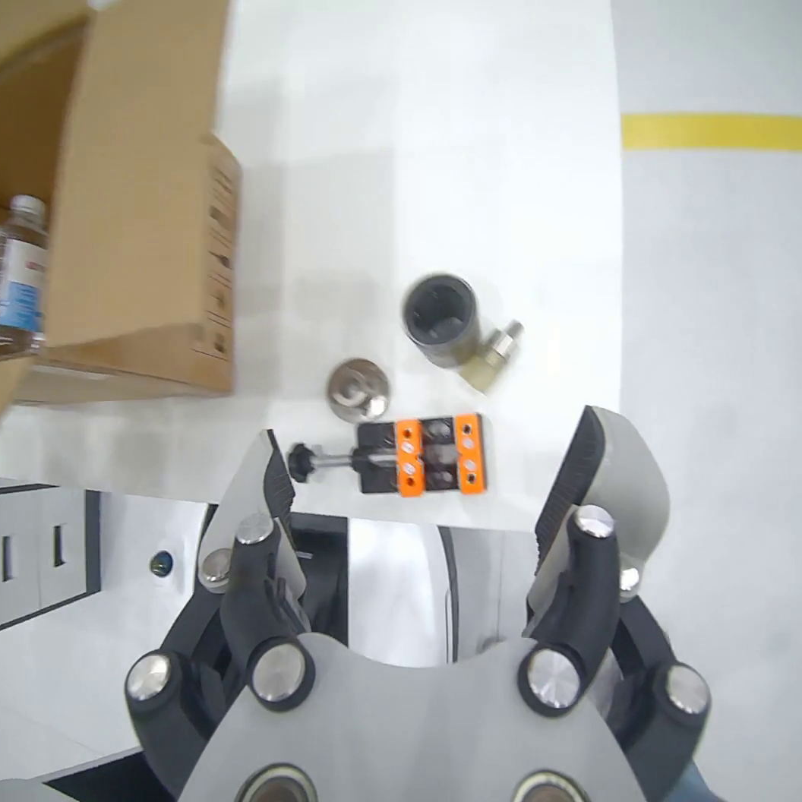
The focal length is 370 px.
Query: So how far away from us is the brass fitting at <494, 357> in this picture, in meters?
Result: 0.289 meters
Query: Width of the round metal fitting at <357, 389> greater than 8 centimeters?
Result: no
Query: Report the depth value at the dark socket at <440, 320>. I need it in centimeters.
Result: 28.1 centimeters
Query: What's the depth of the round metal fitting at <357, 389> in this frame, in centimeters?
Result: 30.9 centimeters
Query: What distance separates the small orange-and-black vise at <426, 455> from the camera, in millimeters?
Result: 285 millimeters
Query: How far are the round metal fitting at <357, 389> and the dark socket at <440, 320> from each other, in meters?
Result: 0.092 meters
